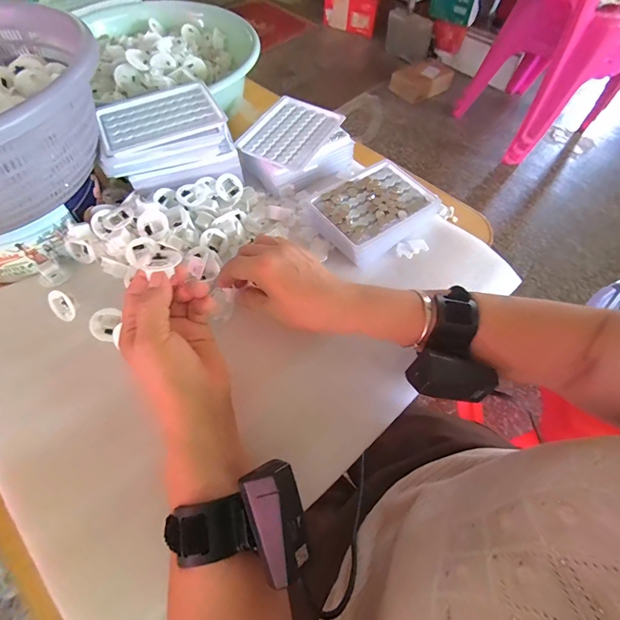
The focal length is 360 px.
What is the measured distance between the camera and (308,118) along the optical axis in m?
0.482

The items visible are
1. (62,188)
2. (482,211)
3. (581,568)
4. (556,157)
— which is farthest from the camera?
(556,157)

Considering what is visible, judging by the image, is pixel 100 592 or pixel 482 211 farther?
pixel 482 211

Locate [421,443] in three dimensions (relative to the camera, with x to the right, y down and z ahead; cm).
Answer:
(14.9, 17.7, 47.2)

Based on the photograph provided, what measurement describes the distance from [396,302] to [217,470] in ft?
0.628

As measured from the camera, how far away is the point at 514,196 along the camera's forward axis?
1.597 m

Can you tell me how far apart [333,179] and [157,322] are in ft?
1.097

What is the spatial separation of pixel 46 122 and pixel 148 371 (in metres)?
0.233

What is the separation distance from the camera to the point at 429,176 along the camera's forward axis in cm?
164.7

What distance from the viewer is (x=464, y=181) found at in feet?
5.288

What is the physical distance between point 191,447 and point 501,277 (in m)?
0.379

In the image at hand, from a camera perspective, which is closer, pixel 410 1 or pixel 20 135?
pixel 20 135

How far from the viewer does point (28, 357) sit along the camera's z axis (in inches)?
12.96

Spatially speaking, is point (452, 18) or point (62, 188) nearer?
point (62, 188)

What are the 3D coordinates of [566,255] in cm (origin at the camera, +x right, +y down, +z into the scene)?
(102.1, -21.7, 141.9)

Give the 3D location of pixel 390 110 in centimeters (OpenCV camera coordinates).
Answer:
(39.6, -98.7, 176.0)

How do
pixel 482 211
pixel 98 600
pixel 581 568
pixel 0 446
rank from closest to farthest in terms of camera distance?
1. pixel 581 568
2. pixel 98 600
3. pixel 0 446
4. pixel 482 211

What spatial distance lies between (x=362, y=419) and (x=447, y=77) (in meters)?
2.354

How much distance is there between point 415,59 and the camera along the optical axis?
2200 mm

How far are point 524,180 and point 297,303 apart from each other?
1800 mm

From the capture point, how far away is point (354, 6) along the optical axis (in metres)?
2.251

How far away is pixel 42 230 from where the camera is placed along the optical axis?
1.228ft

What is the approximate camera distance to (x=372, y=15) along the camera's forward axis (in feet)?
7.363
